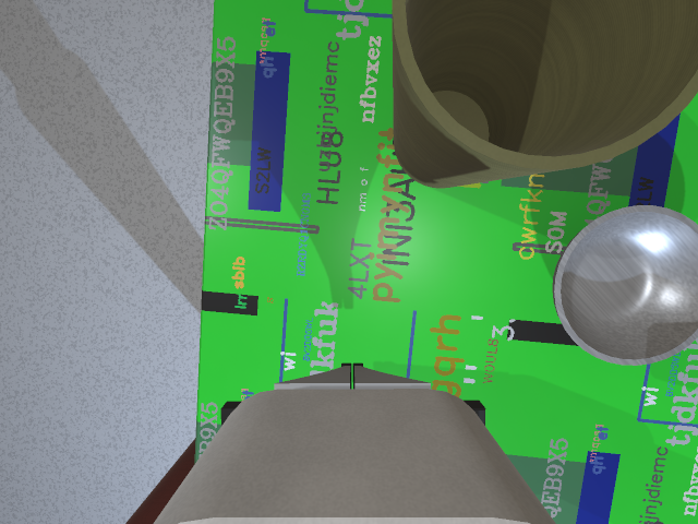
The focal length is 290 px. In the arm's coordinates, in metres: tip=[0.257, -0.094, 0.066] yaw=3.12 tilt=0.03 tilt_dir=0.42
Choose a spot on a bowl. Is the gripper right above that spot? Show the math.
Bowl: at (630, 285)
Where the gripper would land: (353, 360)
Error right in the picture ≈ 0.150 m
Error up in the picture ≈ 0.043 m
Picture right, in the arm's axes = (cos(yaw), sin(yaw)) = (cos(3.12), sin(3.12)) = (-1.000, 0.022)
Picture up, in the arm's axes = (-sin(yaw), cos(yaw)) = (-0.022, -1.000)
Move = error right × picture right + error up × picture up = 0.150 × (-1.000, 0.022) + 0.043 × (-0.022, -1.000) = (-0.151, -0.040) m
Goal = tip + move = (0.257, -0.094) + (-0.151, -0.040) = (0.106, -0.134) m
Distance to move = √((-0.151)² + (-0.040)²) = 0.156 m
Lined up (within 0.02 m)? 0.156 ≥ 0.02, so no
